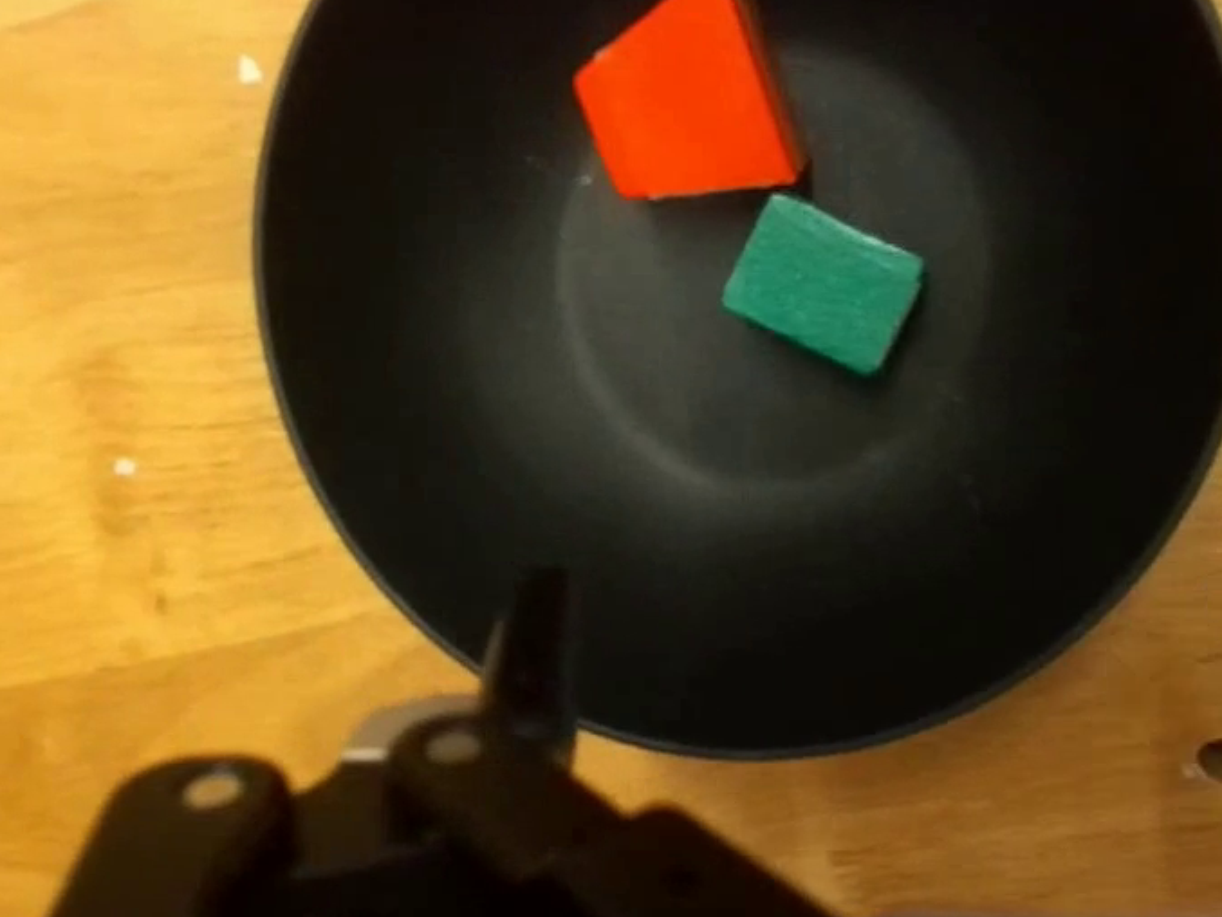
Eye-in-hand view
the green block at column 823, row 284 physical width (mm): 33
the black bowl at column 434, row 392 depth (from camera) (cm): 26.8
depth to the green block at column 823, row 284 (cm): 24.5
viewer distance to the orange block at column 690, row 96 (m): 0.237
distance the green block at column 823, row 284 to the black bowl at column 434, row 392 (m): 0.082
